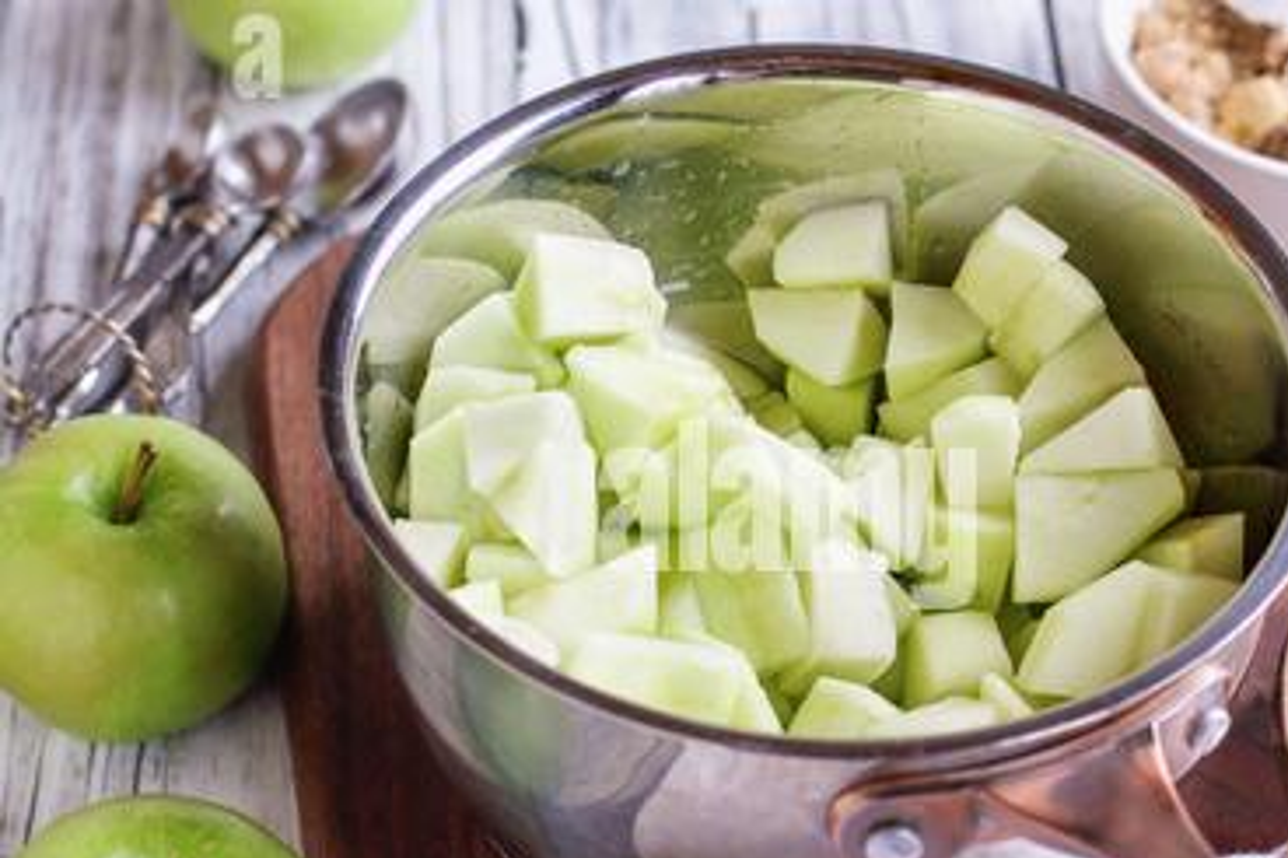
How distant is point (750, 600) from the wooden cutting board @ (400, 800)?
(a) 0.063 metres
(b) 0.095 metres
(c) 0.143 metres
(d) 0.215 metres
(b)
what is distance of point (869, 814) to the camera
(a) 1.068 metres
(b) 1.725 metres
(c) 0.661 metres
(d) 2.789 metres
(c)
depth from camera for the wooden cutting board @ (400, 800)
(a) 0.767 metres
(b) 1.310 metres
(a)
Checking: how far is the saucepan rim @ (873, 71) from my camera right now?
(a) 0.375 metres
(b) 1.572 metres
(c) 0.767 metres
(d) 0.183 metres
(c)
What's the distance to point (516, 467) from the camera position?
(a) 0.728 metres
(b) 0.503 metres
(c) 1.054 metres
(a)
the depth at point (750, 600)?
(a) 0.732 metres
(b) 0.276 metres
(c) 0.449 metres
(a)
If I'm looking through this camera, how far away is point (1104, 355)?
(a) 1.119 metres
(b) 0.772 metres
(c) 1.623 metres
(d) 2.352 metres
(b)
